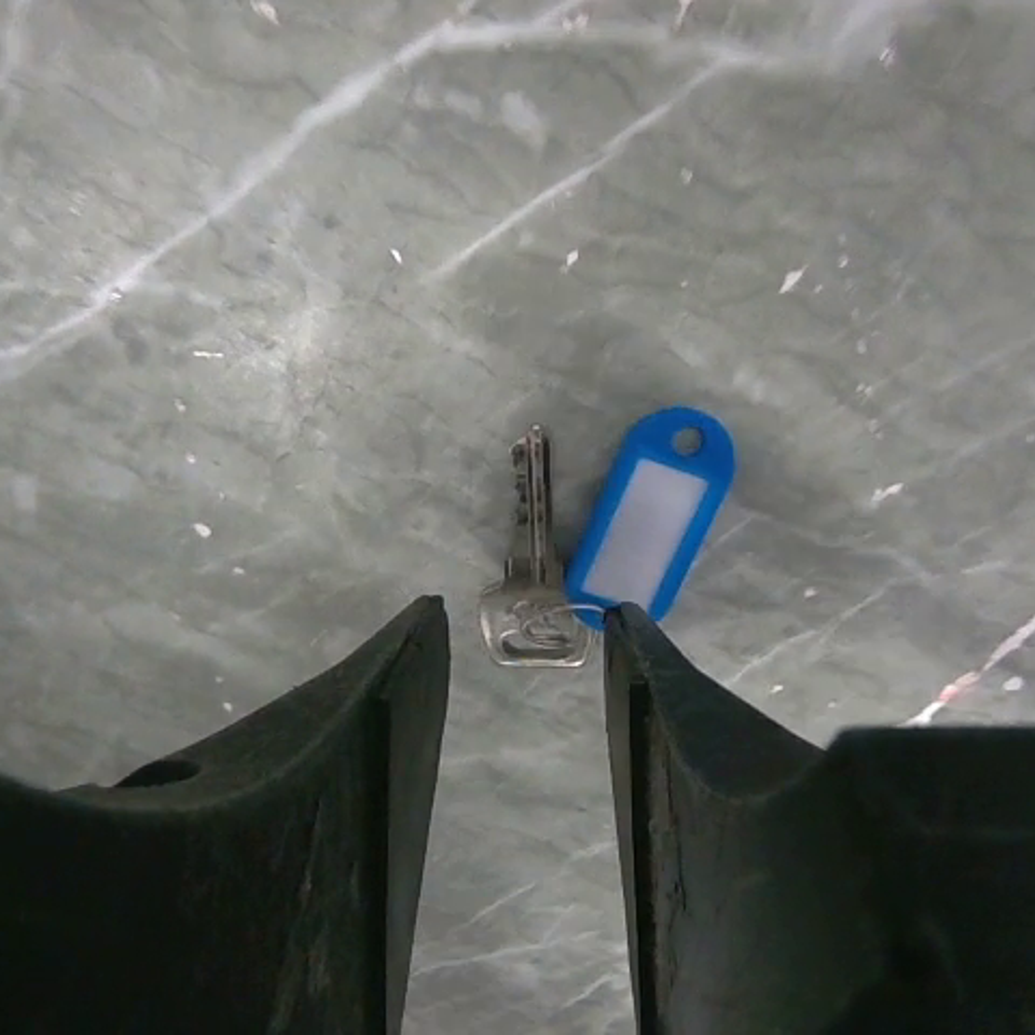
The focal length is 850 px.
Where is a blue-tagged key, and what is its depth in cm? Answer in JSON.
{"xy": [669, 475], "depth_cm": 16.1}
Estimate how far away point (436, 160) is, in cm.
13.7
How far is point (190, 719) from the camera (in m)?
0.19
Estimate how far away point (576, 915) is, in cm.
22.0
